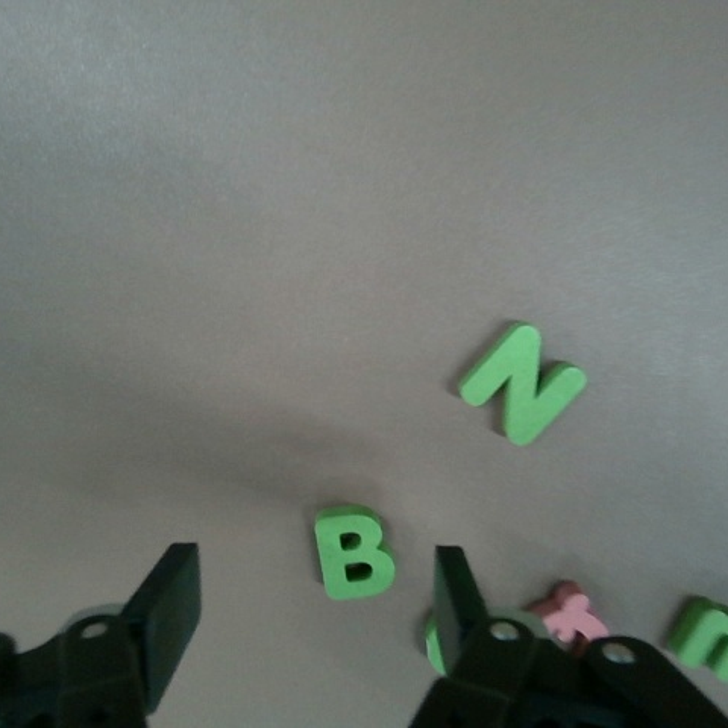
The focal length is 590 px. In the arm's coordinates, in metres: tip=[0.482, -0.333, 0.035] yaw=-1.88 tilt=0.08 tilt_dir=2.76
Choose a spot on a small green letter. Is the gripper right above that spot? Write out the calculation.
Small green letter: at (355, 557)
Going straight down, the gripper lands at: (322, 536)
Error right in the image ≈ 0.011 m
Error up in the image ≈ -0.009 m
Image right, in the arm's axes = (cos(yaw), sin(yaw)) = (cos(-1.88), sin(-1.88)) = (-0.304, -0.953)
Image up, in the arm's axes = (-sin(yaw), cos(yaw)) = (0.953, -0.304)
Move = error right * image right + error up * image up = 0.011 * (-0.304, -0.953) + (-0.009) * (0.953, -0.304) = (-0.012, -0.008) m
Goal = tip + move = (0.482, -0.333) + (-0.012, -0.008) = (0.470, -0.341) m
Distance to move = sqrt((-0.012)^2 + (-0.008)^2) = 0.014 m
Lined up (within 0.02 m)? 0.014 < 0.02, so yes
